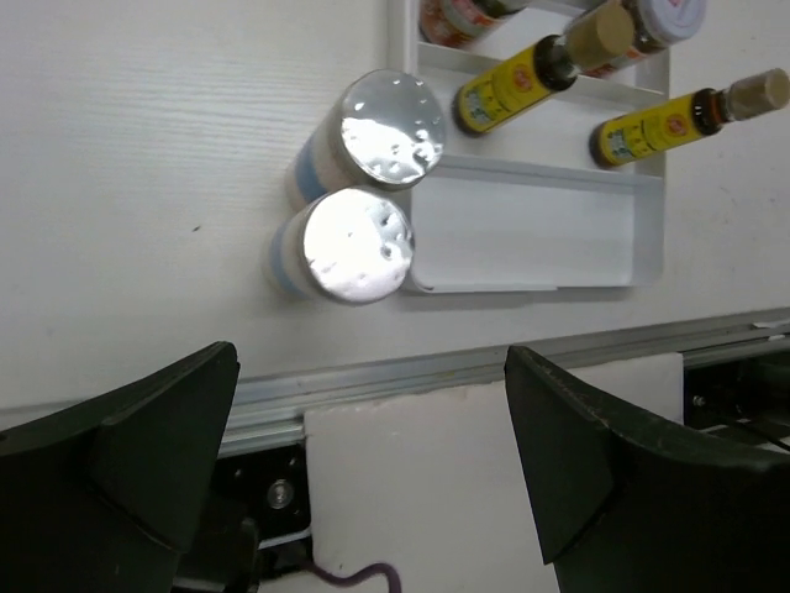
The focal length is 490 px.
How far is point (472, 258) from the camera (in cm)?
42.0
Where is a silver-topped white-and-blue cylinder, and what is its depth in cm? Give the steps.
Pixel: (383, 135)
Edges: (352, 84), (371, 186)
Size in pixels = √((371 − 352)² + (186 − 84)²) = 104 px
True size ≈ 4.8 cm
Distance from the camera = focal length × true size / size in pixels = 490 × 4.8 / 104 = 22.6 cm
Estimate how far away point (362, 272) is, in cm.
23.2
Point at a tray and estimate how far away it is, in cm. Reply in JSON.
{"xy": [516, 213], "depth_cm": 43.5}
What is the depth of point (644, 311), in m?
0.50
